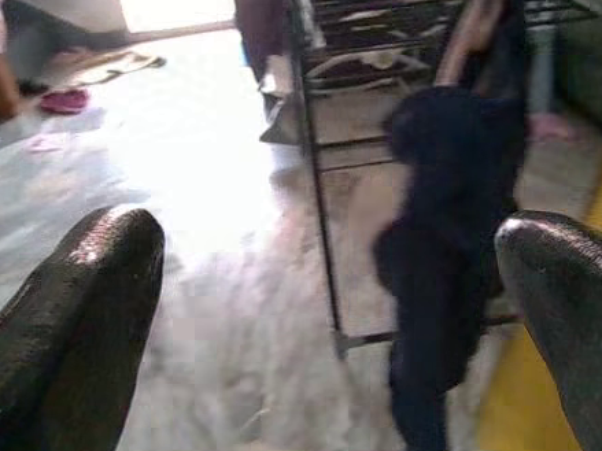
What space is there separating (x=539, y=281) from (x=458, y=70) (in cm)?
40.6

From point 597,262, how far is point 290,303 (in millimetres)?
1142

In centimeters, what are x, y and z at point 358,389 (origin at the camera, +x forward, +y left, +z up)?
(101.3, -10.3, -29.4)

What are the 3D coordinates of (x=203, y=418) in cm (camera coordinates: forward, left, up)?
(100.1, 17.1, -34.0)

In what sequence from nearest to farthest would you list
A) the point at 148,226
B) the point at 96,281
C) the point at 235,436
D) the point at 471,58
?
the point at 96,281, the point at 148,226, the point at 471,58, the point at 235,436

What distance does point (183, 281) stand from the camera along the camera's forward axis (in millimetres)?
1301

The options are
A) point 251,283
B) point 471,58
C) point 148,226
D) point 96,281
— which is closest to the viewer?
point 96,281

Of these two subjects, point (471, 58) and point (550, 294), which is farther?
point (471, 58)

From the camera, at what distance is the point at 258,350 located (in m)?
1.110

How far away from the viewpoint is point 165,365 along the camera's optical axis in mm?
1108

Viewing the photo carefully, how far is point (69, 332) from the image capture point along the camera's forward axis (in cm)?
6.6

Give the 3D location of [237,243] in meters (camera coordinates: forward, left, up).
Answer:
(1.396, 0.156, -0.044)

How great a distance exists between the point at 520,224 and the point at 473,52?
1.265 feet

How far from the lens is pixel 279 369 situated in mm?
1067

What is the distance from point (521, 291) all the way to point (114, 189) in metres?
1.690

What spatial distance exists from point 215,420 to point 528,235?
38.58 inches

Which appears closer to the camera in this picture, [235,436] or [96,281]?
[96,281]

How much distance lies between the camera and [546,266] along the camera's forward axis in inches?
3.42

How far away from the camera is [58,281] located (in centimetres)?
7.2

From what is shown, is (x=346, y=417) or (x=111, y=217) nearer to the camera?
(x=111, y=217)

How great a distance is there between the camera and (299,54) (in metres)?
0.906

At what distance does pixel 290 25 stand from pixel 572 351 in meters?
0.914

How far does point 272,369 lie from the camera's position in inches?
42.06
